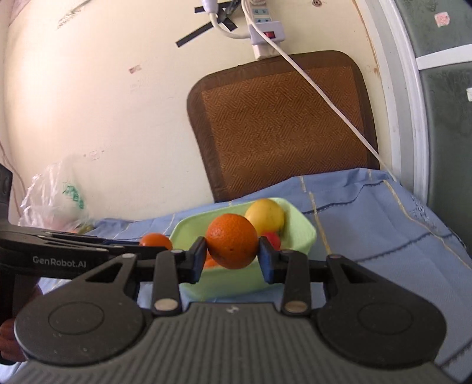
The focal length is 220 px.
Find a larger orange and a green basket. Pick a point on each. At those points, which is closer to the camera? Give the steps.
Larger orange: at (232, 237), depth ≈ 13.1 cm
Green basket: at (218, 281), depth ≈ 20.3 cm
Depths: 13.1 < 20.3
Closer: larger orange
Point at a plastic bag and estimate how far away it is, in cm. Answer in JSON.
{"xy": [55, 204], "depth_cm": 50.9}
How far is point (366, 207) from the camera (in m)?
0.30
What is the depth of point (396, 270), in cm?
17.4
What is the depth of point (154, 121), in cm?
46.9
